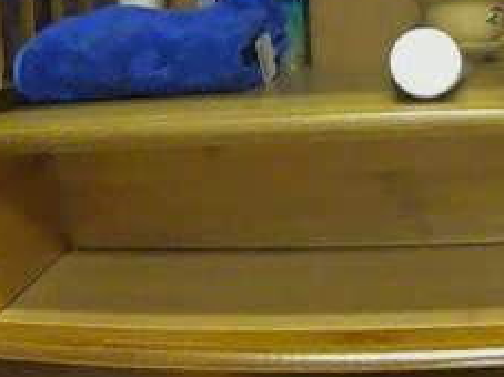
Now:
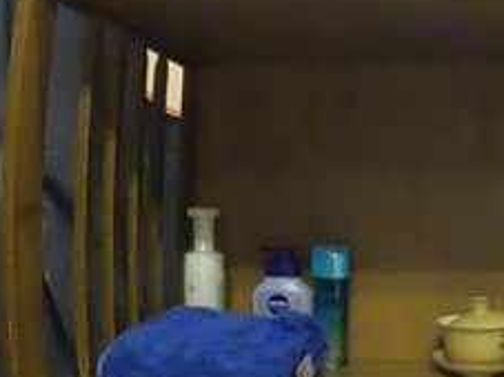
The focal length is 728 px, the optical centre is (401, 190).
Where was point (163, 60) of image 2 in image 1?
out of view
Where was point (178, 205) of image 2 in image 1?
out of view
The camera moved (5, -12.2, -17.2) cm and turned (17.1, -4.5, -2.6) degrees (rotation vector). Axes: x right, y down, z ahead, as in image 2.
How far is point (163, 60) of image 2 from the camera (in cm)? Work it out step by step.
In image 1: out of view, so can't triangulate
Depth by eye: about 83.3 cm
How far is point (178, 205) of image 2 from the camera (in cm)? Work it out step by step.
In image 1: out of view, so can't triangulate
Depth by eye: about 85.0 cm
